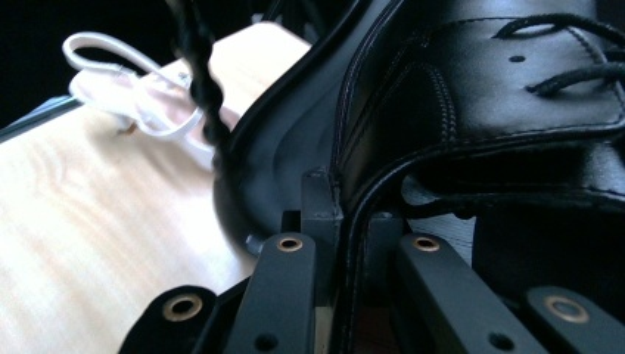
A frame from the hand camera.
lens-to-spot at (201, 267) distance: 28 cm.
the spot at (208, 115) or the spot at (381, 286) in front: The spot at (381, 286).
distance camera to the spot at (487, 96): 8 cm.
